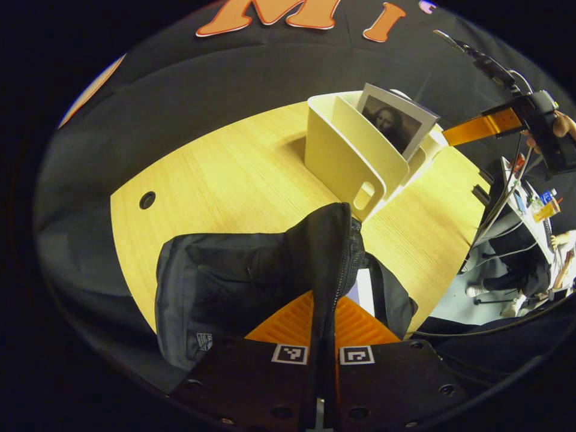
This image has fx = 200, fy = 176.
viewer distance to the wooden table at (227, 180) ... 45 cm
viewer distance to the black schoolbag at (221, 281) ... 31 cm
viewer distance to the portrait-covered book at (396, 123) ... 30 cm
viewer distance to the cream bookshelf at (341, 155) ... 32 cm
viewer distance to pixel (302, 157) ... 48 cm
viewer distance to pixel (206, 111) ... 45 cm
